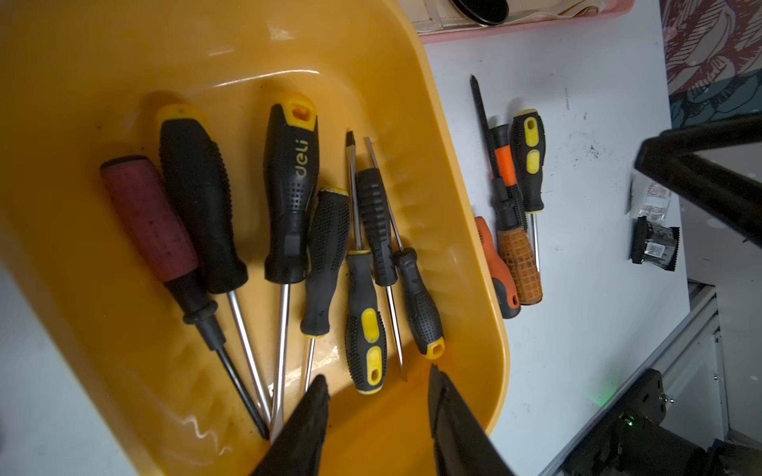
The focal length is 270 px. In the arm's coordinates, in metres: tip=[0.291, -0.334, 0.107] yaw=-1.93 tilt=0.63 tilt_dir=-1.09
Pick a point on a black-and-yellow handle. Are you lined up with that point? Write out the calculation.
Black-and-yellow handle: pixel (367, 329)
Where the gripper would land if it went straight down: (326, 322)
Offset right in the image ~ 0.023 m
Offset up in the image ~ -0.005 m
Image right, in the arm's axes = (cos(yaw), sin(yaw)) = (cos(-1.93), sin(-1.93)) = (-0.352, -0.936)
Image up, in the arm's axes = (-sin(yaw), cos(yaw)) = (0.936, -0.352)
Move = offset right * image right + offset up * image up = 0.023 * (-0.352, -0.936) + (-0.005) * (0.936, -0.352) = (-0.013, -0.020) m
Target = tip + move = (0.291, -0.334) + (-0.013, -0.020) = (0.278, -0.354) m
Length of the move = sqrt((-0.013)**2 + (-0.020)**2) = 0.024 m
Lined up (within 0.02 m)? 0.024 >= 0.02, so no
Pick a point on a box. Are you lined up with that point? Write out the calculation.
Box: pixel (247, 50)
Where the gripper would land if it went straight down: (326, 322)
Offset right in the image ~ -0.041 m
Offset up in the image ~ 0.137 m
Image right, in the arm's axes = (cos(yaw), sin(yaw)) = (cos(-1.93), sin(-1.93)) = (-0.352, -0.936)
Image up, in the arm's axes = (-sin(yaw), cos(yaw)) = (0.936, -0.352)
Move = offset right * image right + offset up * image up = -0.041 * (-0.352, -0.936) + 0.137 * (0.936, -0.352) = (0.143, -0.010) m
Target = tip + move = (0.291, -0.334) + (0.143, -0.010) = (0.434, -0.344) m
Length of the move = sqrt(0.143**2 + (-0.010)**2) = 0.143 m
Lined up (within 0.02 m)? 0.143 >= 0.02, so no
